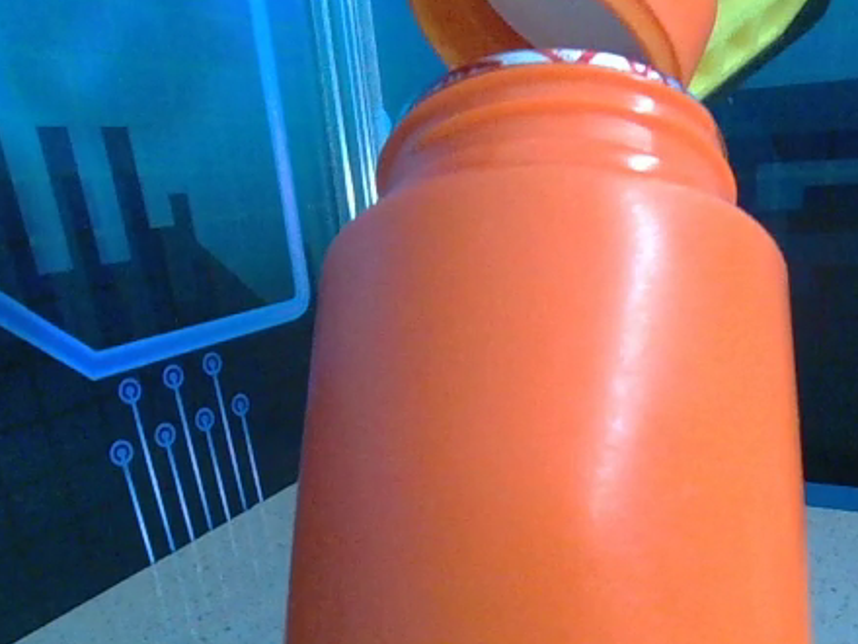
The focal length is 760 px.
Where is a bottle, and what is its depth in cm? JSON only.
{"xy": [546, 518], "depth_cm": 5.8}
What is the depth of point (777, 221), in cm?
56.6
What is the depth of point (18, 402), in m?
0.454
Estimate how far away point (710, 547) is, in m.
0.061
